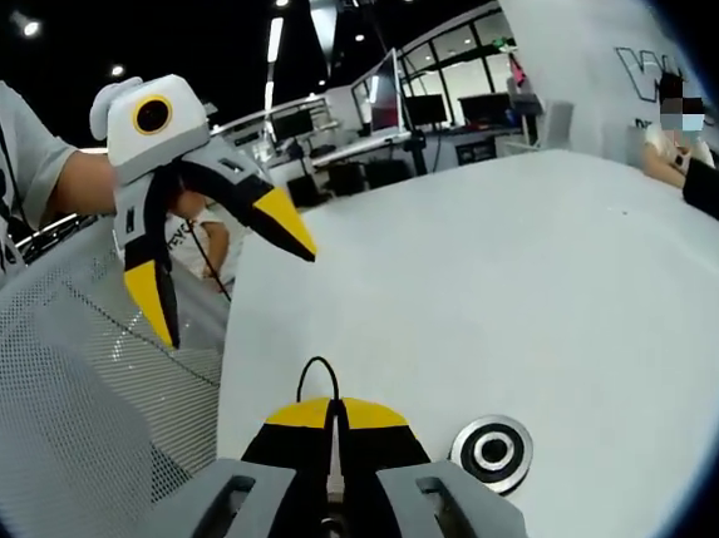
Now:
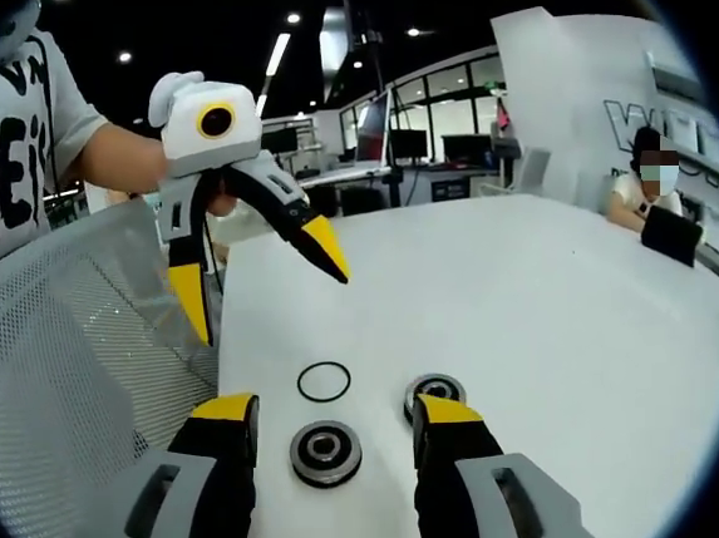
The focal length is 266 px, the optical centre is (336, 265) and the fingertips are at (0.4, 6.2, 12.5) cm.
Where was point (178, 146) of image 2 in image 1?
[121, 150]
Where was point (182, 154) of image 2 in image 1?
[127, 158]
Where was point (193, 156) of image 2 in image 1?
[138, 157]
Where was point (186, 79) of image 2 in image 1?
[127, 83]
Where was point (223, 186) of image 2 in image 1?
[182, 181]
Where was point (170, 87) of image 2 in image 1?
[108, 94]
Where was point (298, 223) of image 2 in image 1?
[250, 202]
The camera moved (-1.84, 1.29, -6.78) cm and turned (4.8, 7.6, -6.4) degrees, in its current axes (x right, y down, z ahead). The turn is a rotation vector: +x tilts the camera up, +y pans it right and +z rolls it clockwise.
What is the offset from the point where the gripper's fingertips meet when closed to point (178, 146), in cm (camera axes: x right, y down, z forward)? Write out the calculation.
Match in image 1: (121, 150)
Lens distortion: too large to triangulate
Depth by eye ≈ 15.0 cm
Right of the camera ≈ -11.1 cm
Down from the camera ≈ -8.5 cm
Offset = (right, down, depth) - fingertips = (-11.1, -8.5, 15.0) - (0.4, 6.2, 12.5) = (-11.5, -14.7, 2.5) cm
Between the fingers? no
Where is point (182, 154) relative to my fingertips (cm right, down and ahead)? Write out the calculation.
Match in image 1: (127, 158)
Lens distortion: too large to triangulate
Depth by eye ≈ 15.6 cm
Right of the camera ≈ -11.0 cm
Down from the camera ≈ -8.0 cm
Offset = (right, down, depth) - fingertips = (-11.0, -8.0, 15.6) - (0.4, 6.2, 12.5) = (-11.4, -14.2, 3.1) cm
Between the fingers? no
